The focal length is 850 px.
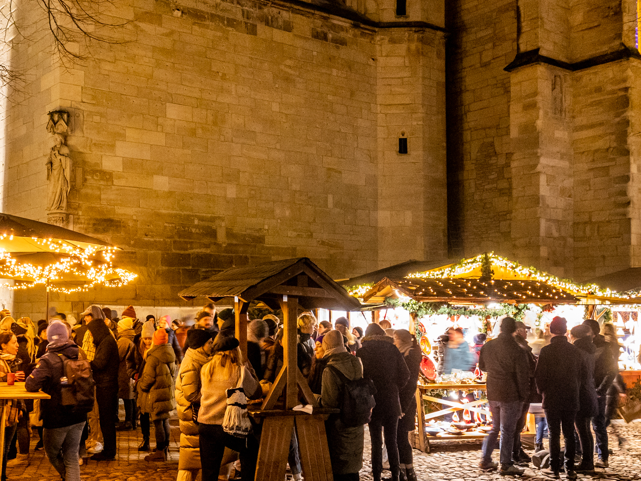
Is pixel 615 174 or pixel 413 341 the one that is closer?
pixel 413 341

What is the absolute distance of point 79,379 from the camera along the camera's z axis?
6734 mm

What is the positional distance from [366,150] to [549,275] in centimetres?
486

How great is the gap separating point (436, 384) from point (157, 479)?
169 inches

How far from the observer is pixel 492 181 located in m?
19.2

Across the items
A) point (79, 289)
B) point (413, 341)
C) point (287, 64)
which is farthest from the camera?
point (287, 64)

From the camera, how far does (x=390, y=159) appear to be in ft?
62.7

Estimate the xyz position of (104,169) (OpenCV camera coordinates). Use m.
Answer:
(-3.86, -1.28, 14.61)

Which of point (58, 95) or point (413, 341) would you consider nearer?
point (413, 341)

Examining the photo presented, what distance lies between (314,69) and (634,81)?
21.0ft

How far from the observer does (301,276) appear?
8.03 m

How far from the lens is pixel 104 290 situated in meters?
15.0

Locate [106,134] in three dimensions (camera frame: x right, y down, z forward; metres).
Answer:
(-3.85, -1.90, 14.62)

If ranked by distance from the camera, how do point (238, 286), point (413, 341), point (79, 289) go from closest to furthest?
point (238, 286) < point (413, 341) < point (79, 289)

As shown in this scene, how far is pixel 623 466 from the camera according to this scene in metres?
9.73

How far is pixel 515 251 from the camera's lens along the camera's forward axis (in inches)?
727

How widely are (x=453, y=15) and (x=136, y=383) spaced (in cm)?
1343

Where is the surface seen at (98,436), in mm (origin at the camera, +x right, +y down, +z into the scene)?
(-2839, 2457, 10524)

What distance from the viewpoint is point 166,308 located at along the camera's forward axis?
49.6 feet

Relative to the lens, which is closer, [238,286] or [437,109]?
[238,286]

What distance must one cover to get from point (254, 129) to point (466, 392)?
689 centimetres

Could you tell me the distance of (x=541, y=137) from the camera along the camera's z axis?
18162 mm

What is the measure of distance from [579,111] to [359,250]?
5.47 m
